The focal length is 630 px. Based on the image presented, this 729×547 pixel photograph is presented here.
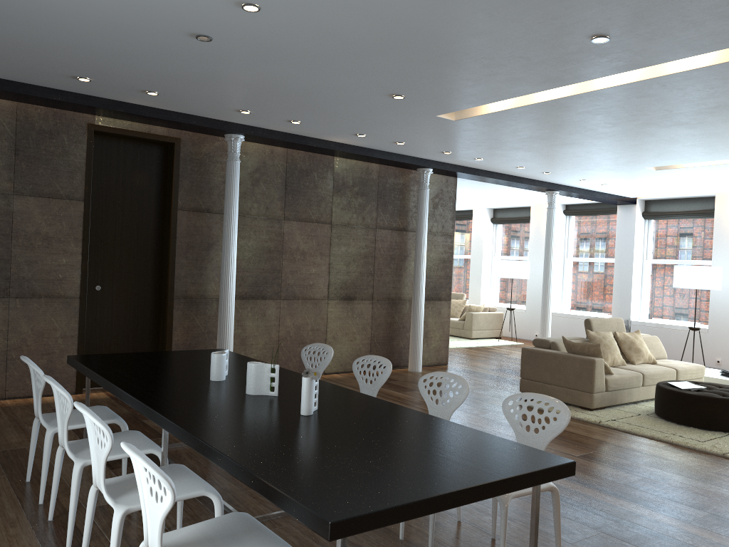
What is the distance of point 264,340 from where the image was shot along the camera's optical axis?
7.84 m

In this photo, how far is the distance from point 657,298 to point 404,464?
11.0 metres

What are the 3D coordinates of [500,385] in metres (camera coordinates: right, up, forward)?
(1.77, -1.46, 8.23)

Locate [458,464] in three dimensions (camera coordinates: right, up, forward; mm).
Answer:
(363, -736, 2429)

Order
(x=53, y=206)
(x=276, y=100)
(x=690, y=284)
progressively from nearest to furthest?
(x=276, y=100), (x=53, y=206), (x=690, y=284)

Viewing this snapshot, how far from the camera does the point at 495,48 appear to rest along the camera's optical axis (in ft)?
14.1

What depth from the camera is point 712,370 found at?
364 inches

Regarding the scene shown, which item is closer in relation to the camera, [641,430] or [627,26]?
[627,26]

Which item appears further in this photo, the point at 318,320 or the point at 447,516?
the point at 318,320

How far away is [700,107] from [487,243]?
970cm

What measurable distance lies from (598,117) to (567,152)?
6.04ft

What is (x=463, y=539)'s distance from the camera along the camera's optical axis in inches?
137

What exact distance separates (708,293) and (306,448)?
35.4 ft

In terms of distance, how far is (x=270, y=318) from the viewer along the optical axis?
788 centimetres

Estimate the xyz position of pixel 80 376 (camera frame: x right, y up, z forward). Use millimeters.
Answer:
(-2954, -1068, 6556)

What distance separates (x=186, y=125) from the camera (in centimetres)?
681

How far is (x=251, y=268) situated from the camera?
25.3 feet

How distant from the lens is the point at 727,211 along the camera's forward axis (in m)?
10.7

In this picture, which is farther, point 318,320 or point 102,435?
point 318,320

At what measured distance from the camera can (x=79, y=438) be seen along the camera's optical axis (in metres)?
5.01

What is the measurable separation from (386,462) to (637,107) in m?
4.54

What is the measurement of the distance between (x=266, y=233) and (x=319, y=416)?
16.3ft

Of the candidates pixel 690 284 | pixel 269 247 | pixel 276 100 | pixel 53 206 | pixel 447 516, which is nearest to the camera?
pixel 447 516
